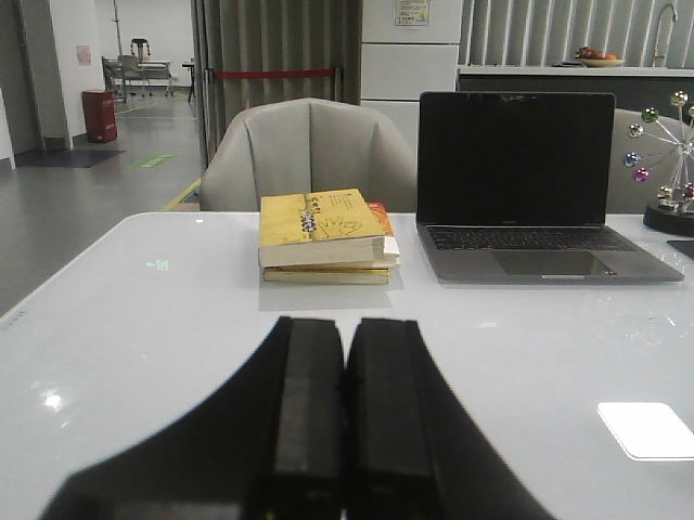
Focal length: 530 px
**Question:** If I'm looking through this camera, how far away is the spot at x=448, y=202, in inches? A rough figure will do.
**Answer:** Its depth is about 33 in.

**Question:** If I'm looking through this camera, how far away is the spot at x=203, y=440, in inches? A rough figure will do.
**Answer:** Its depth is about 3 in.

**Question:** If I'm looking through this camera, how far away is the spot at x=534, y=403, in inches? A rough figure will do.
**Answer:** Its depth is about 17 in.

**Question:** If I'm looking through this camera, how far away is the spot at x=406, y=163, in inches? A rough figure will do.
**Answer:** Its depth is about 44 in.

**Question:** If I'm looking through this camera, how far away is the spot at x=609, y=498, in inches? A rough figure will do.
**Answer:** Its depth is about 13 in.

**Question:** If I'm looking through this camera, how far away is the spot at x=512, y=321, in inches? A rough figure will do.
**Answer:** Its depth is about 22 in.

